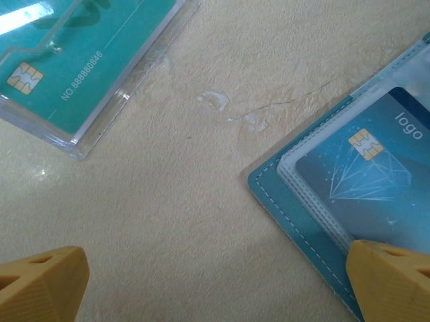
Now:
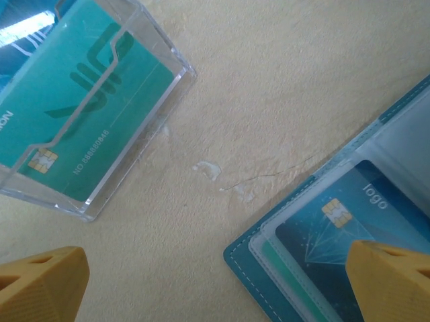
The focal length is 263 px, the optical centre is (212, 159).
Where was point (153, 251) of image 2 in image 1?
[153, 188]
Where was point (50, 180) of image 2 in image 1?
[33, 104]
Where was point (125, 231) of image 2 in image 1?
[121, 168]
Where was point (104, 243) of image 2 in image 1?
[97, 183]
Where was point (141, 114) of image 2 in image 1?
[139, 39]
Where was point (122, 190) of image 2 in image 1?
[117, 125]
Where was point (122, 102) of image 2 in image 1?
[118, 21]
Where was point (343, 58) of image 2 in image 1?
out of view
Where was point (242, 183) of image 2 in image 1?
[253, 112]
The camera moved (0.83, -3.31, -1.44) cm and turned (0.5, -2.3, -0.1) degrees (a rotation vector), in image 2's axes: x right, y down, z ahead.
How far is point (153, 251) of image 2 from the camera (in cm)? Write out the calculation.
Match in image 1: (153, 188)
Lens distortion: small
With the camera's turn undone = (153, 188) rotated by (-0.5, 2.3, 0.1) degrees = (164, 190)
Shift in y = 190 - 251 = -61 px
Pixels from centre = 190 - 159 = 31 px
Depth = (focal length * move down - pixels from centre * move ahead) / shift = (263 * (-3.31) - 31 * (-1.44)) / (-61) = (-870.53 - (-44.64)) / (-61) = -825.89 / (-61) = 13.5 cm
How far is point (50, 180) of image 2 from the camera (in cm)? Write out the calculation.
Match in image 1: (33, 104)
Lens distortion: small
With the camera's turn undone = (33, 104) rotated by (-0.5, 2.3, 0.1) degrees = (48, 107)
Shift in y = 107 - 180 = -73 px
Pixels from centre = 107 - 159 = -52 px
Depth = (focal length * move down - pixels from centre * move ahead) / shift = (263 * (-3.31) - (-52) * (-1.44)) / (-73) = (-870.53 - 74.88) / (-73) = -945.41 / (-73) = 13.0 cm
